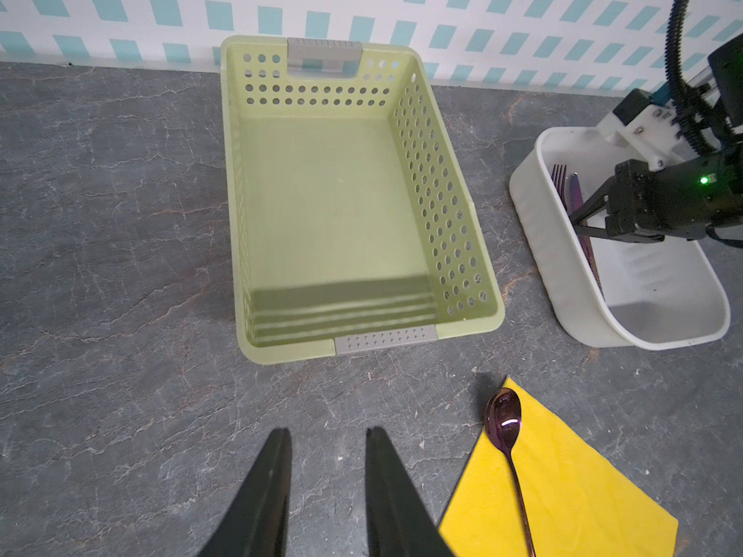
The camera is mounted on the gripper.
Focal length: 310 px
Which side of the spoon located at x=503, y=418 do I nudge, right or left, so it ends up closer to the middle of the image? right
To approach the spoon located at x=503, y=418 from its side facing toward the gripper, should you come in from the right or left, in the camera's view? left
